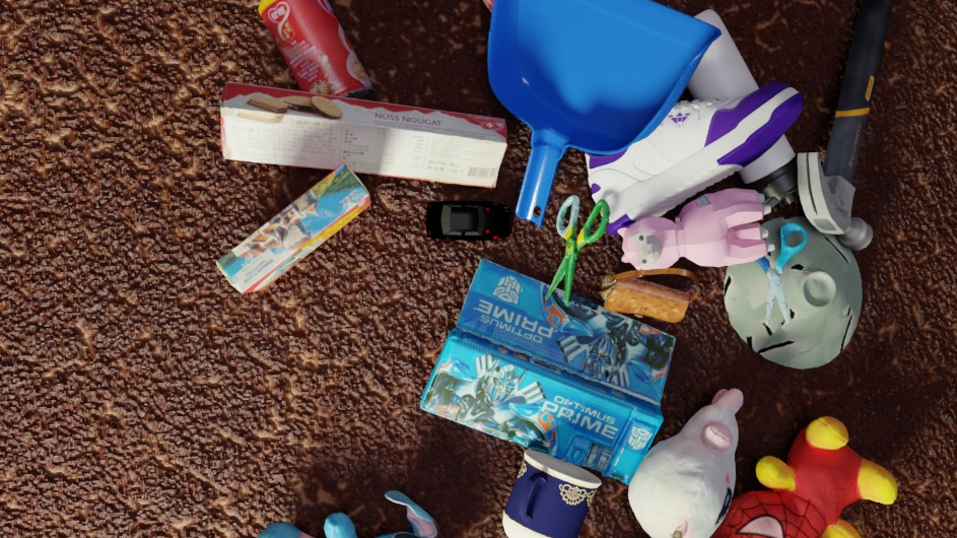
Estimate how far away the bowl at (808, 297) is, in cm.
104.0
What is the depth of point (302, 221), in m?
0.876
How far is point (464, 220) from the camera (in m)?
0.964
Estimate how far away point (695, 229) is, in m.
0.942
